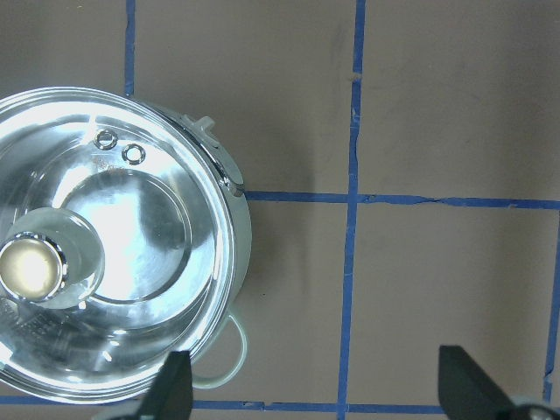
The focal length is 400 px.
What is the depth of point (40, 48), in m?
0.423
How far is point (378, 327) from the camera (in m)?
0.451
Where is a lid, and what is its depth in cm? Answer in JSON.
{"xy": [88, 152], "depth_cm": 36.7}
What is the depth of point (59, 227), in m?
0.261
